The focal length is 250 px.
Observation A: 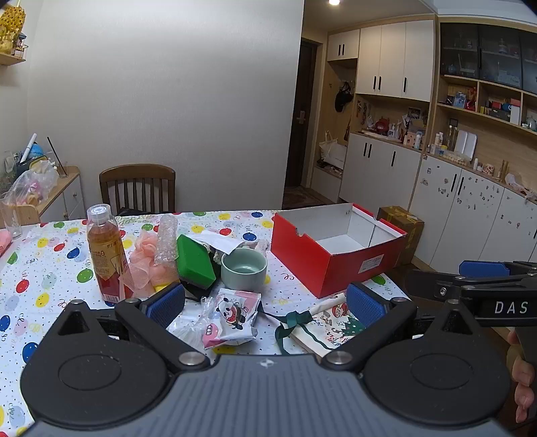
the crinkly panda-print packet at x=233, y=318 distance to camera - 0.39 metres
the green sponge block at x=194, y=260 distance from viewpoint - 0.45 metres
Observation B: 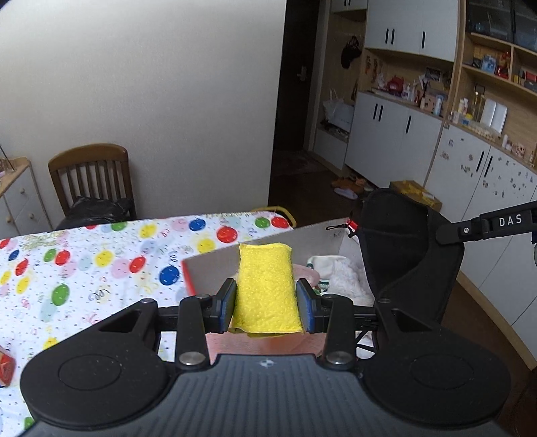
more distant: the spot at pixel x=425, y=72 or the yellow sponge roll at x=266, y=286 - The spot at pixel x=425, y=72
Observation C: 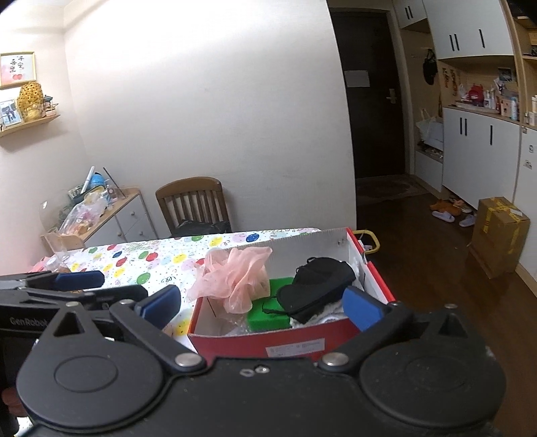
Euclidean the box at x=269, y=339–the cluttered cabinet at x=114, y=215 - 1.19 metres
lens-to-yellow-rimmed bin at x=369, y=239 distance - 1.41 metres
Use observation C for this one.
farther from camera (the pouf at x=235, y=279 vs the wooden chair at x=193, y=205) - The wooden chair
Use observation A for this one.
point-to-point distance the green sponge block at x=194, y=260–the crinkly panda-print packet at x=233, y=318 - 0.13 metres
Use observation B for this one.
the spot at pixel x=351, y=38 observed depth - 2.21 metres
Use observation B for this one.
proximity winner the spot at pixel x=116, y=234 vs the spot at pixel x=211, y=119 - The spot at pixel x=116, y=234
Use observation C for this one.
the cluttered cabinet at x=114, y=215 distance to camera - 1.15 metres
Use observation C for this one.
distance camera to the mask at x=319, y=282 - 0.35 metres
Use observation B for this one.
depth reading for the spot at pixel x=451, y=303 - 1.26 metres
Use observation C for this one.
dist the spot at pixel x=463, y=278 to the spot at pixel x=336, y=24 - 2.70 metres
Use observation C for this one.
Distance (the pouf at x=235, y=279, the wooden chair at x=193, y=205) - 1.16 metres
